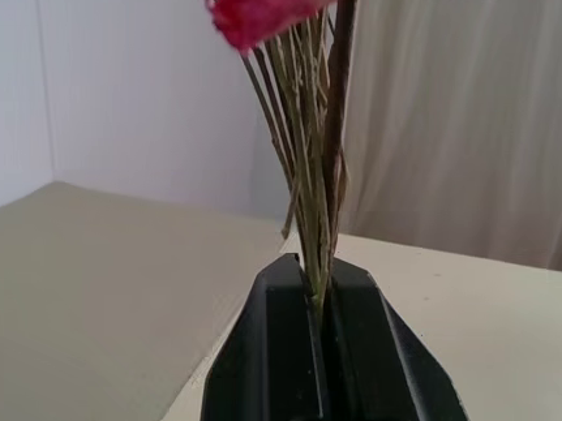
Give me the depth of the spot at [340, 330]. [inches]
2.8 inches

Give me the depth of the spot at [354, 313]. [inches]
2.9 inches

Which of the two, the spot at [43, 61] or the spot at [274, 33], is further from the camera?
The spot at [43, 61]

